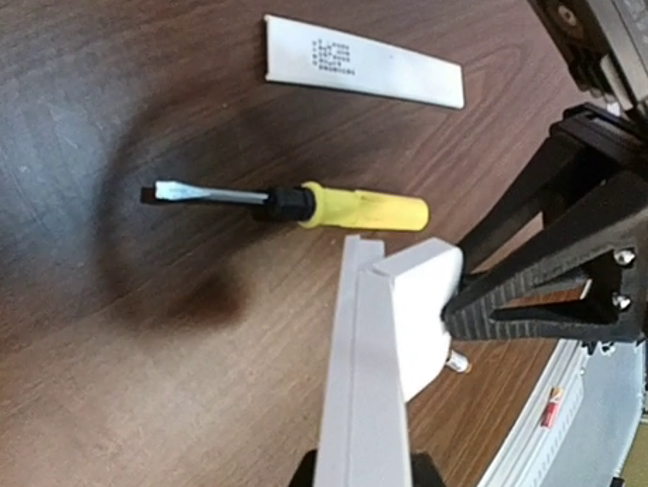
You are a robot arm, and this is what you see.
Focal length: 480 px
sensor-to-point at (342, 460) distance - 7.0 cm
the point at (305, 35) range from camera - 20.0 cm
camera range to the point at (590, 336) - 15.4 cm
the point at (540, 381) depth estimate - 40.6 cm
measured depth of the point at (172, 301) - 17.2 cm
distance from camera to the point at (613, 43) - 9.9 cm
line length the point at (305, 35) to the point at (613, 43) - 13.7 cm
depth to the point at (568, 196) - 15.7 cm
